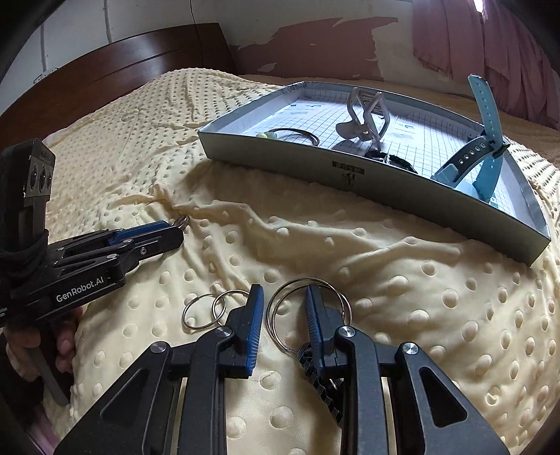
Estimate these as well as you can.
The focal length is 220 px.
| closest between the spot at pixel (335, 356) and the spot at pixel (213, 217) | spot at pixel (335, 356) |
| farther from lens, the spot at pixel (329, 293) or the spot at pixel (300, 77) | spot at pixel (300, 77) |
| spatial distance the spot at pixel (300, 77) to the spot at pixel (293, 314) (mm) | 1168 |
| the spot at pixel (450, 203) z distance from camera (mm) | 102 |
